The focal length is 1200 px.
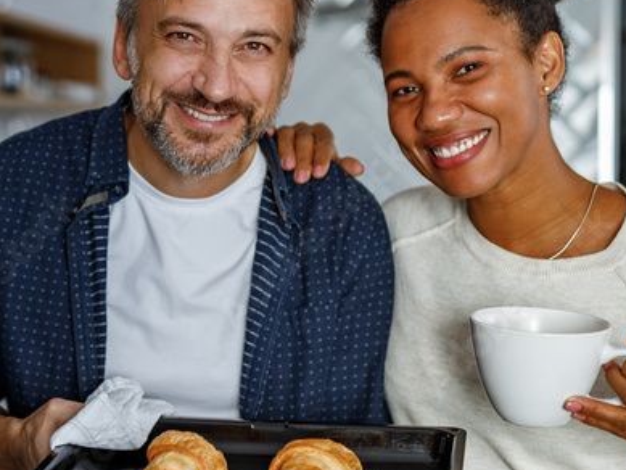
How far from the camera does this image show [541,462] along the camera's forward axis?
1343mm

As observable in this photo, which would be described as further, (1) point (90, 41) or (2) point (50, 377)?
(1) point (90, 41)

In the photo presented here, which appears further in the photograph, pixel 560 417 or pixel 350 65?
pixel 350 65

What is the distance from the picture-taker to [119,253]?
1.39 m

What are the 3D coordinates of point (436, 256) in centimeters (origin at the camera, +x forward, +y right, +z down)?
(143, 14, 3)

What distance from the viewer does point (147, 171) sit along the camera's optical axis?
55.8 inches

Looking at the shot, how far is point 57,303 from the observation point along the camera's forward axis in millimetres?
1352

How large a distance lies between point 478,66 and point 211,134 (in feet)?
0.95

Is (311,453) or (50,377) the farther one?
(50,377)

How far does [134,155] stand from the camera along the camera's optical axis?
143 cm

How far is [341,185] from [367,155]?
240 centimetres

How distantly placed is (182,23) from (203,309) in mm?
324

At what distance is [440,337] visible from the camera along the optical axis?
1.41m

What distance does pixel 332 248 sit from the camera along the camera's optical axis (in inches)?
54.9

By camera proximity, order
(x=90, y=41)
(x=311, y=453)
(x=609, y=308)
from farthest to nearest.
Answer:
(x=90, y=41) → (x=609, y=308) → (x=311, y=453)

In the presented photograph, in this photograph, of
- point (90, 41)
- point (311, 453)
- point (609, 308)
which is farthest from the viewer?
point (90, 41)

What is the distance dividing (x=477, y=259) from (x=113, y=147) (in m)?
0.44

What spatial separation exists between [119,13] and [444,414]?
596mm

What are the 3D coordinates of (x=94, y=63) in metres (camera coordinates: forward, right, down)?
(3.74, -0.69, -0.54)

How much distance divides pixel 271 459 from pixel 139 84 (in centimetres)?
44

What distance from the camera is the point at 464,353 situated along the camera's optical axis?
1399 millimetres

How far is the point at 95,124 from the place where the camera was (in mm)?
1435

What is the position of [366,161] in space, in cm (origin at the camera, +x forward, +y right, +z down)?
(387, 16, -23)
